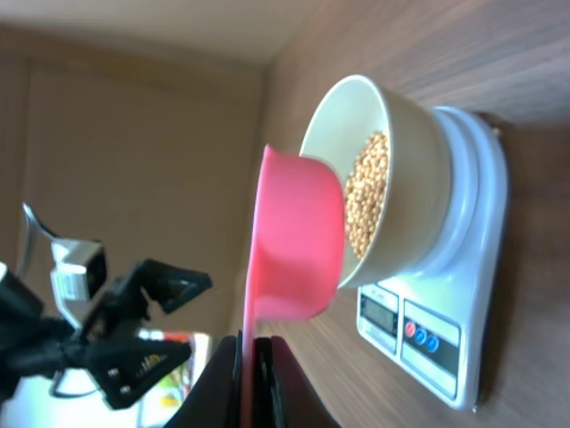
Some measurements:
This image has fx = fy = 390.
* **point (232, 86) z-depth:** 41 inches
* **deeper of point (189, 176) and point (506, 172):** point (189, 176)
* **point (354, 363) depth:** 17 inches
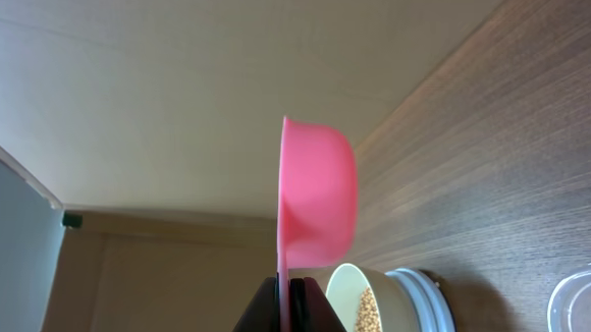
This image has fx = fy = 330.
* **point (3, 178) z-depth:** 34 inches
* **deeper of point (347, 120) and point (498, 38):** point (347, 120)
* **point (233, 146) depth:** 27 inches
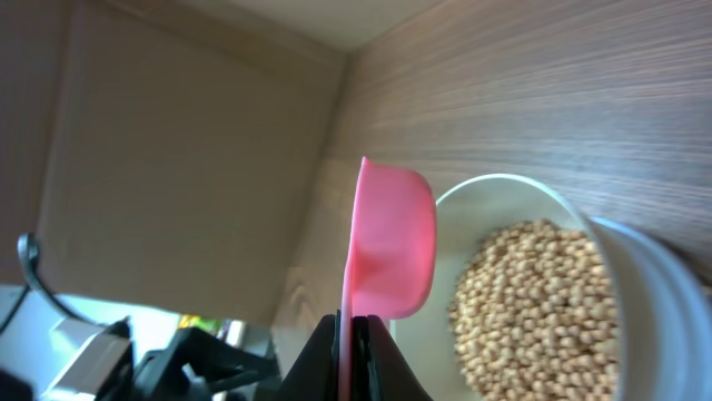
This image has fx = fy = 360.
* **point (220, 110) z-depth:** 34 inches
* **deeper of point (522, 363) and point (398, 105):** point (398, 105)
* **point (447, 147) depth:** 17 inches
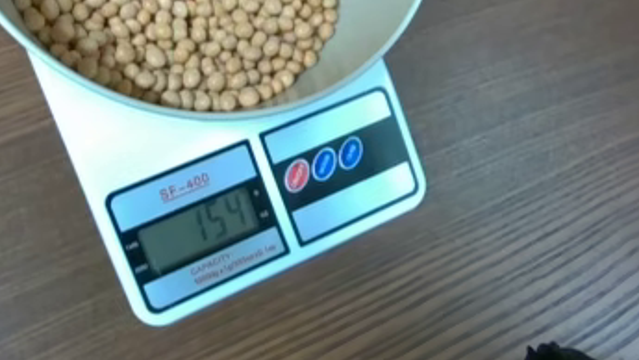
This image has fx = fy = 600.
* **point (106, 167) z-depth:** 10 inches
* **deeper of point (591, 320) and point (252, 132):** point (591, 320)
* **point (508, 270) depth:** 13 inches
